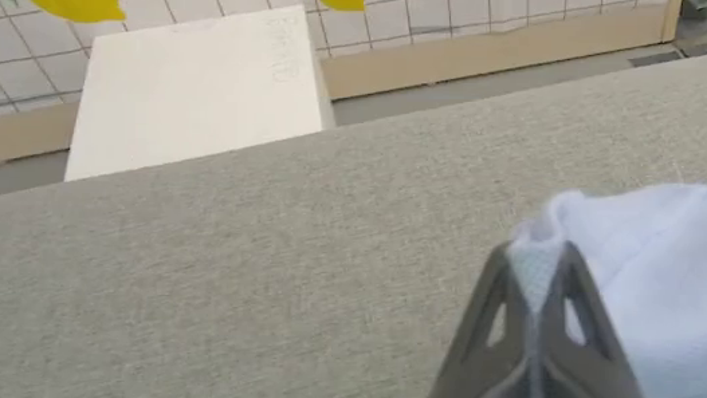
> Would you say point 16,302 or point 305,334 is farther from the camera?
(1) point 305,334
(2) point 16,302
(2) point 16,302
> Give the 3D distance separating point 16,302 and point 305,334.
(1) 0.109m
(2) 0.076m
(1) 0.109m
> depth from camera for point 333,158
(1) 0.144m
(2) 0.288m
(2) 0.288m
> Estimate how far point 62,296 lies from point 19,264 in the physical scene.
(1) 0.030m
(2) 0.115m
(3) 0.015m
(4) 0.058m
(1) 0.030m
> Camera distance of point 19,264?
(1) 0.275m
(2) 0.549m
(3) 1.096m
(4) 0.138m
(1) 0.275m
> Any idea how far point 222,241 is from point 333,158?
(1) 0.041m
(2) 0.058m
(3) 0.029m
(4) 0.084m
(2) 0.058m
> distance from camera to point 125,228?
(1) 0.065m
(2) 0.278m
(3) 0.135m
(2) 0.278m
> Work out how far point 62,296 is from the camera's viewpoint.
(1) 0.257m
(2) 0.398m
(1) 0.257m
